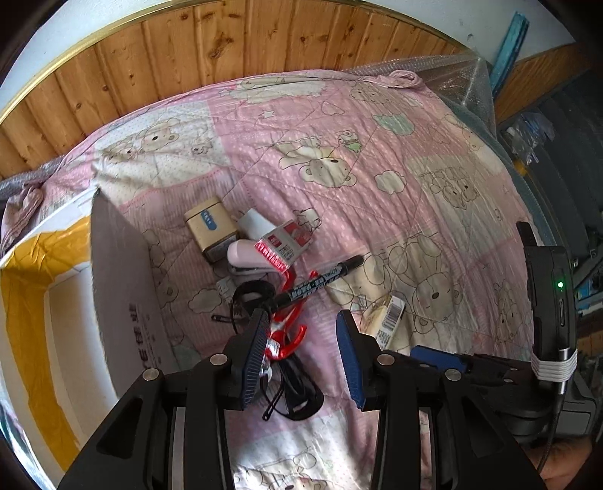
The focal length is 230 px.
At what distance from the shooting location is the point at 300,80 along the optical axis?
38.5 centimetres

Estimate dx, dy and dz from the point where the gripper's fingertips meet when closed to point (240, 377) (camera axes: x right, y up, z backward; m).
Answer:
(-0.020, -0.008, 0.060)

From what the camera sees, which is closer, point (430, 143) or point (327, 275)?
point (327, 275)

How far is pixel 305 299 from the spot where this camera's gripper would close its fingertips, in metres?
0.09

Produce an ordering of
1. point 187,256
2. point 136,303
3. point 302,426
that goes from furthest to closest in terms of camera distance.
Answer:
point 187,256 → point 302,426 → point 136,303

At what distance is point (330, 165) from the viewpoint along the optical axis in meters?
0.31

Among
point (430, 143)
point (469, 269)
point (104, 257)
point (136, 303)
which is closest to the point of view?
point (104, 257)

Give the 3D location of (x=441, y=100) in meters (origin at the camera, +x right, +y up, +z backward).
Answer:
(0.370, 0.401, -0.431)

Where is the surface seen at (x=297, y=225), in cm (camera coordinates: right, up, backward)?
(-0.3, 2.9, -25.0)

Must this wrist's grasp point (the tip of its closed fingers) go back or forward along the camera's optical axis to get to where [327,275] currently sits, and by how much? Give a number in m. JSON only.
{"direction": "forward", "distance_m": 0.096}

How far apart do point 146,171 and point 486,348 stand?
0.56 meters

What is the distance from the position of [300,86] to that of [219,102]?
0.16 meters

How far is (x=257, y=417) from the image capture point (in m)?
0.19

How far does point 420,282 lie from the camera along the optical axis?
270 millimetres

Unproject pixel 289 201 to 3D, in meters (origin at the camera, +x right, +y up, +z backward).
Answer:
(-0.014, 0.064, -0.284)

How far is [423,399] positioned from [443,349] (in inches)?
9.45

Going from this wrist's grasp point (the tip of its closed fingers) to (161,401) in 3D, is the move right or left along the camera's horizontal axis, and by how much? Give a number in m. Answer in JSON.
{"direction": "left", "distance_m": 0.046}

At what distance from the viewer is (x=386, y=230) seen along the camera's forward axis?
0.950 ft

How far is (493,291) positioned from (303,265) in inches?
11.97

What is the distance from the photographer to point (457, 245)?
290 mm

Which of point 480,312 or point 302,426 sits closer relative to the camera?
point 302,426

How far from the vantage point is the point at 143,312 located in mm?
167

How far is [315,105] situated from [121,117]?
371mm

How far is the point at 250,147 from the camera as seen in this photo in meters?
0.31

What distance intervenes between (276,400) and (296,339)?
0.08m

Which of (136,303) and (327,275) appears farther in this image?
(327,275)

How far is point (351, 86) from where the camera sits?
0.40m
